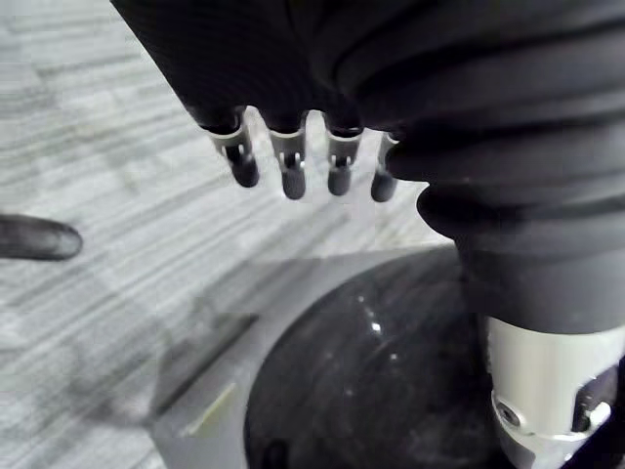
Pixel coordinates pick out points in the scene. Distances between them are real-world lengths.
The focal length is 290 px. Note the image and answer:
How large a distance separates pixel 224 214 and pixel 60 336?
349 millimetres

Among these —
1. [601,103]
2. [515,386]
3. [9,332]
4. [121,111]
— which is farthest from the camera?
[121,111]

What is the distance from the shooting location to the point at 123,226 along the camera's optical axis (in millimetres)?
538

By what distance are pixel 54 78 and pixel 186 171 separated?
0.794ft

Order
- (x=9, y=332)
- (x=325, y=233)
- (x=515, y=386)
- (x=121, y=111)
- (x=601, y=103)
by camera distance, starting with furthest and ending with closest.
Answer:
(x=325, y=233) → (x=121, y=111) → (x=9, y=332) → (x=515, y=386) → (x=601, y=103)

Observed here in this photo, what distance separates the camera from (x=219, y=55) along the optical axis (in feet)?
0.260

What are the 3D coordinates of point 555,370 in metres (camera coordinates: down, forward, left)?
(0.029, 0.067, -0.053)

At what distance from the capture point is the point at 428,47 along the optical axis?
0.048 m

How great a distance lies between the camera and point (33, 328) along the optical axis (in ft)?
1.497

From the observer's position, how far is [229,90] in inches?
3.76

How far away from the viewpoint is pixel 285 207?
0.766 meters

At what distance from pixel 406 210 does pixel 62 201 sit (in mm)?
1000

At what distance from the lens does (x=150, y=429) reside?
54.3 centimetres

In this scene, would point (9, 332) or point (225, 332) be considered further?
point (225, 332)

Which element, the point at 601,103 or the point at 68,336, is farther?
the point at 68,336

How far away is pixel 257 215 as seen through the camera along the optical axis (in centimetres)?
71.0

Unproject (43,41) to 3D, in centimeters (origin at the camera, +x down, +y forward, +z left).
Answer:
(-33.7, 47.6, 45.8)

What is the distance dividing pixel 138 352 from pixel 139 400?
0.086 m

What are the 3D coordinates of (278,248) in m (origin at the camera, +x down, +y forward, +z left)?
(0.009, 0.746, 0.107)

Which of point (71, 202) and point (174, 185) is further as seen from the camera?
point (174, 185)

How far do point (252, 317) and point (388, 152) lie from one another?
612 millimetres

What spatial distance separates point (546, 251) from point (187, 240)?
63.5 centimetres

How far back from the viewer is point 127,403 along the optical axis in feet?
1.728
